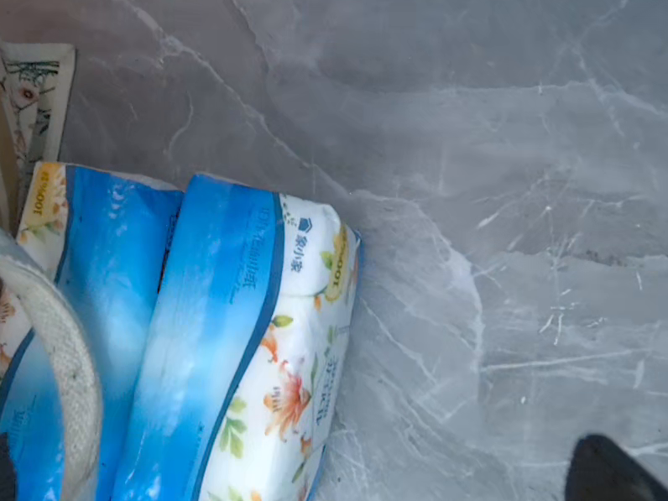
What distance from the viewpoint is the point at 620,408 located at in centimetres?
26.9

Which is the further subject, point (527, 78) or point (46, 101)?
point (46, 101)

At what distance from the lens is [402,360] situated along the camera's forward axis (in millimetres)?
292

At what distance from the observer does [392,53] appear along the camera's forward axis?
0.304 metres

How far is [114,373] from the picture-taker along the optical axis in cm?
23.4

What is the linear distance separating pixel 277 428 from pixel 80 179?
0.419 feet

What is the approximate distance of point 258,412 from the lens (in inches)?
8.41

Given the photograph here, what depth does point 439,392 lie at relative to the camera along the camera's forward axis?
0.288 metres

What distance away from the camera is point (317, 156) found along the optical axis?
31.0 centimetres

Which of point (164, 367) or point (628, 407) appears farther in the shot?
point (628, 407)

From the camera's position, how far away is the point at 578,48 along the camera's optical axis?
0.281 m

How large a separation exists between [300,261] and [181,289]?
5.1cm

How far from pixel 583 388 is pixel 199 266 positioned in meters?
0.177

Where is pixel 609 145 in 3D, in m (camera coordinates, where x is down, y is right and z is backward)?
(-0.048, 0.131, -0.276)

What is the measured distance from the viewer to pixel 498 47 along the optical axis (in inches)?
11.44

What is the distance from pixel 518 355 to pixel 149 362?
0.544ft

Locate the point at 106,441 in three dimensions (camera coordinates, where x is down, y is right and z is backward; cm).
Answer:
(6.9, -9.1, -23.2)

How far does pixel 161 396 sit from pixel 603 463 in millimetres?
167

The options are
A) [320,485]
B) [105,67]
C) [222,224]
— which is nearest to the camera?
[222,224]

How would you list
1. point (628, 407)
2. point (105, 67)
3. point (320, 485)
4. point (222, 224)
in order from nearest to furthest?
point (222, 224) < point (628, 407) < point (320, 485) < point (105, 67)

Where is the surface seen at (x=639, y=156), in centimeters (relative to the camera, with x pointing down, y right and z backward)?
(-4.3, 14.2, -27.3)

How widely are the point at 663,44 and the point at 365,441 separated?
230mm

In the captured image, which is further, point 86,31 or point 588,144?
point 86,31
